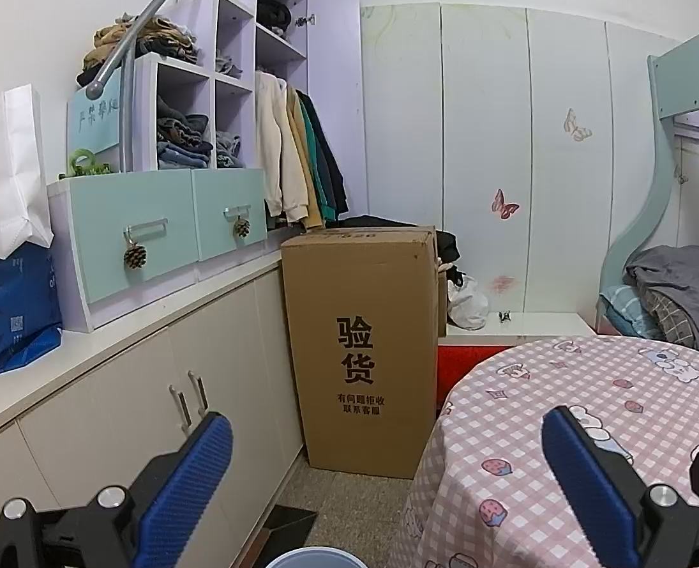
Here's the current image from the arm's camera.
Q: Could you estimate how far the white counter at (82, 353) is from the camera?
A: 537 mm
Q: What depth does the camera see the round table at (637, 420) at?
A: 368 mm
Q: Measure the white counter at (82, 353) to point (234, 310), straight line.
A: 454 mm
Q: Give me the range from the camera to point (601, 304).
A: 1552 mm
Q: what's the real distance the round table at (637, 420) to point (210, 274)
A: 1003 mm
Q: i need the depth for point (683, 89)
A: 993 mm
Q: In terms of distance from the camera, by what margin does point (158, 127) exceed point (565, 429)?
A: 726 mm
Q: How far does the camera sit from point (210, 274)?
A: 1025 mm
